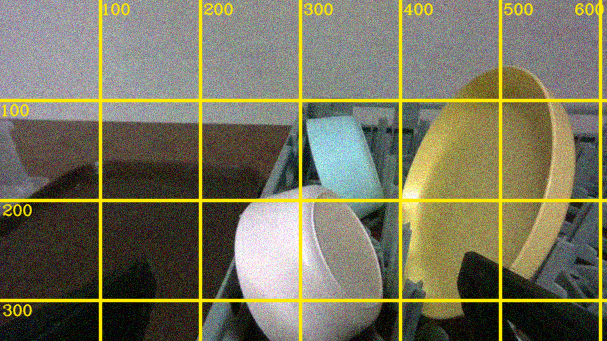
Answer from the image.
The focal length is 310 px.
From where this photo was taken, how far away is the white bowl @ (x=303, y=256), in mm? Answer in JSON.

{"estimate_mm": 169}

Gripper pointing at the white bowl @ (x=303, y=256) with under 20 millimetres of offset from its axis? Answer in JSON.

{"estimate": false}

